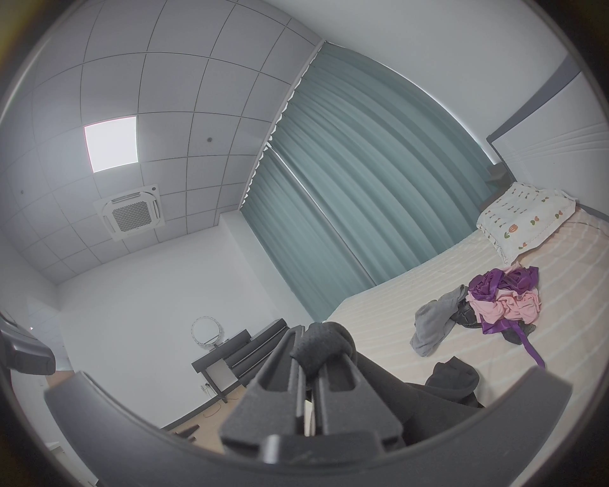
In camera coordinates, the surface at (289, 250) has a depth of 2760 mm.
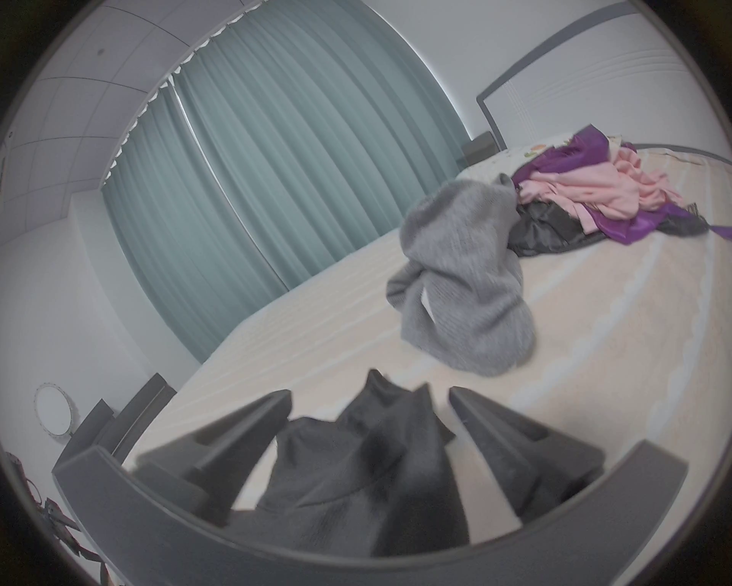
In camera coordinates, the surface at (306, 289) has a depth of 877 mm.
